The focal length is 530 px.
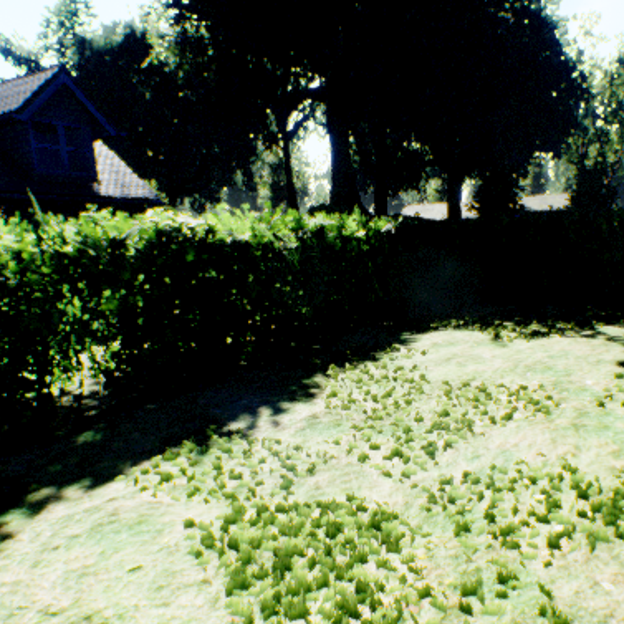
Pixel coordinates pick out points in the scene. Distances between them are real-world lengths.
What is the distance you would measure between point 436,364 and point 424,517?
409 centimetres

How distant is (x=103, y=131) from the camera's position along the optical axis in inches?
715

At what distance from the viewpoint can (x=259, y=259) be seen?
8.92 metres

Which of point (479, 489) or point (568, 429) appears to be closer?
point (479, 489)

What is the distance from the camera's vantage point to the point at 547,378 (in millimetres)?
6734

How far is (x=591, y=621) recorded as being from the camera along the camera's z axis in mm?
2461

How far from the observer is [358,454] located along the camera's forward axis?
204 inches

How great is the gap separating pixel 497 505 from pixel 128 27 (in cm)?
6514

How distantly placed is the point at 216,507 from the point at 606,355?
6326mm

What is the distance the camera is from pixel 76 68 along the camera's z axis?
6025 cm

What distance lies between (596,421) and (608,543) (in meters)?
2.33

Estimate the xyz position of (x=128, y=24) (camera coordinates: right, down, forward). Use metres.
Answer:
(-19.39, -30.78, 62.96)

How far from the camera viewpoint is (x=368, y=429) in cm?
575

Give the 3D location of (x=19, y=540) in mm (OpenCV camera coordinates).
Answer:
(-1978, 1581, 3739)

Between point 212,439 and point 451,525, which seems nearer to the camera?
point 451,525

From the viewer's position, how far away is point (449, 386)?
20.6ft

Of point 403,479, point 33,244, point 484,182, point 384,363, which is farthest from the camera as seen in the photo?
point 484,182

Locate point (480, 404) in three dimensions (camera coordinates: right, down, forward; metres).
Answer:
(1.99, 1.10, 5.93)

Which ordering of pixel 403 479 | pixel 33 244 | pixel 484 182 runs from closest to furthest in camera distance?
1. pixel 403 479
2. pixel 33 244
3. pixel 484 182

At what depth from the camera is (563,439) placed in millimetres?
4735

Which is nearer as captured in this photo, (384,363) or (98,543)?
(98,543)

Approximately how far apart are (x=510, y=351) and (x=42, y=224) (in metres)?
6.63

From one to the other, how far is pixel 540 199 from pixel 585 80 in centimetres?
1505
